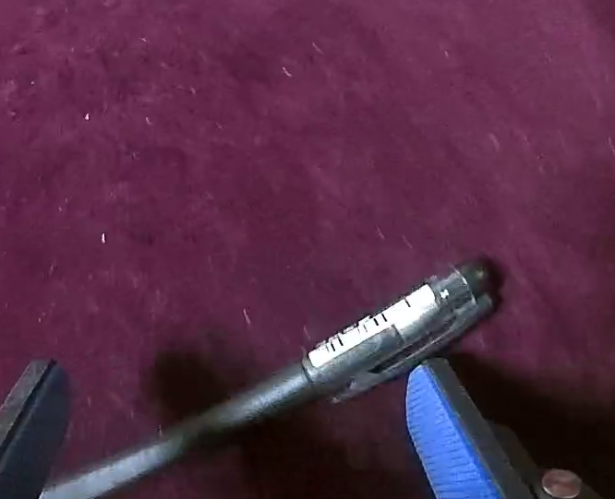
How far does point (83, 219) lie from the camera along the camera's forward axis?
0.15 meters

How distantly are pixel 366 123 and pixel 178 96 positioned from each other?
53mm

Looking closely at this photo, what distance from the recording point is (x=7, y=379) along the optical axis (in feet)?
0.47

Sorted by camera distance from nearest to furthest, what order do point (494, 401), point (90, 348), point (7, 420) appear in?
point (7, 420)
point (494, 401)
point (90, 348)

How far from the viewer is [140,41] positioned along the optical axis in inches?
6.22

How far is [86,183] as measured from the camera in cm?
15.1

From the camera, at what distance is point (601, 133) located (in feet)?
0.41

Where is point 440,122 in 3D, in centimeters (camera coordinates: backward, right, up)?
(-13.4, 3.3, 3.1)

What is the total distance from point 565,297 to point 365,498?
63mm

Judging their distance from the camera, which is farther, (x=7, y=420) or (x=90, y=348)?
(x=90, y=348)

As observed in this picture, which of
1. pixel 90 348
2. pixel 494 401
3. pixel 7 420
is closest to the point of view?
pixel 7 420

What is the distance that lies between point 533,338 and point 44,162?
142 millimetres

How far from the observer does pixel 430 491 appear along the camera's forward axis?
116mm

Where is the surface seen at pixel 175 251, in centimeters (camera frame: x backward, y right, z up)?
(-14.1, -3.3, -0.1)

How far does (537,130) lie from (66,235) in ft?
0.42

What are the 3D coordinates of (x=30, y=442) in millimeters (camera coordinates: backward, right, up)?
(-87, -47, -34)

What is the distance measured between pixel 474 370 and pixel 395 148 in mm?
55

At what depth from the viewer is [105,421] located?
0.14 m

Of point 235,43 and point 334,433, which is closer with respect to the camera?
point 334,433

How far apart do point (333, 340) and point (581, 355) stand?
0.06m

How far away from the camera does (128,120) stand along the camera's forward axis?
0.15 metres

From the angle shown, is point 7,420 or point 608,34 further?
point 608,34

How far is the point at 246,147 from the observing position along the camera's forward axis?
14.3cm
